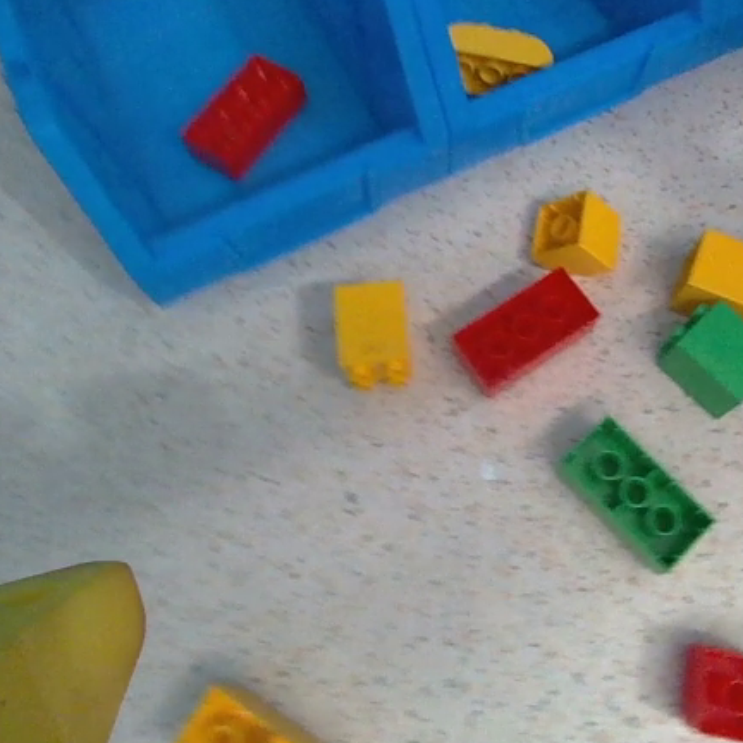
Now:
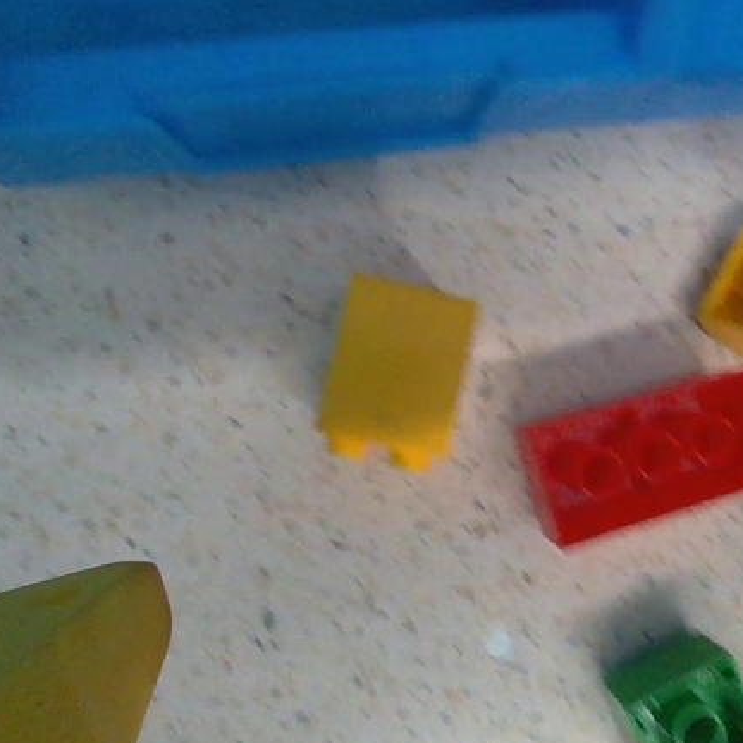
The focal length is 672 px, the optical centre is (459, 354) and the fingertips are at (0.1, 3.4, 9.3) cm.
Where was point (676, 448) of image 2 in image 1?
[536, 319]
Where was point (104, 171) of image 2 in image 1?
[202, 284]
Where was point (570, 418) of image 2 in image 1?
[475, 324]
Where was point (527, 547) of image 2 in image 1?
[484, 414]
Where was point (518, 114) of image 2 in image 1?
[389, 188]
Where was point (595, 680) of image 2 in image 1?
[553, 474]
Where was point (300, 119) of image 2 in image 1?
[286, 223]
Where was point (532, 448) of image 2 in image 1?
[460, 347]
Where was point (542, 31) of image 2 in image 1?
[379, 146]
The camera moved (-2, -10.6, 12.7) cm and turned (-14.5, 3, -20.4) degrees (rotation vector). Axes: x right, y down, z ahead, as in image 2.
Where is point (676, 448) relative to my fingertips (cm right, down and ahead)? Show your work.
Same point in image 1: (536, 319)
Lens distortion: small
Without the rotation = (536, 319) rotated by (14.5, -3, 20.4) degrees = (542, 171)
Parallax in y = 171 - 448 = -277 px
Pixels from centre = 171 - 354 = -183 px
Depth = (focal length × move down - pixels from centre × move ahead) / parallax = (672 × (-10.6) - (-183) × 12.7) / (-277) = (-7123.2 - (-2324.1)) / (-277) = -4799.1 / (-277) = 17.3 cm
Right of the camera = (x - centre x) × depth / focal length = (676 - 459) × 17.3 / 672 = 5.6 cm
Down from the camera = (y - centre y) × depth / focal length = (448 - 354) × 17.3 / 672 = 2.4 cm
Offset = (right, down, depth) - fingertips = (5.6, 2.4, 17.3) - (0.1, 3.4, 9.3) = (5.5, -1.0, 8.0) cm
Between the fingers? no
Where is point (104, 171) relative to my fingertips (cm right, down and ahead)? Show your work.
Same point in image 1: (202, 284)
Lens distortion: small
Without the rotation = (202, 284) rotated by (14.5, -3, 20.4) degrees = (216, 0)
Parallax in y = 0 - 171 = -171 px
Pixels from centre = 0 - 354 = -354 px
Depth = (focal length × move down - pixels from centre × move ahead) / parallax = (672 × (-10.6) - (-354) × 12.7) / (-171) = (-7123.2 - (-4495.8)) / (-171) = -2627.4 / (-171) = 15.4 cm
Right of the camera = (x - centre x) × depth / focal length = (104 - 459) × 15.4 / 672 = -8.1 cm
Down from the camera = (y - centre y) × depth / focal length = (171 - 354) × 15.4 / 672 = -4.2 cm
Offset = (right, down, depth) - fingertips = (-8.1, -4.2, 15.4) - (0.1, 3.4, 9.3) = (-8.2, -7.6, 6.1) cm
Between the fingers? no
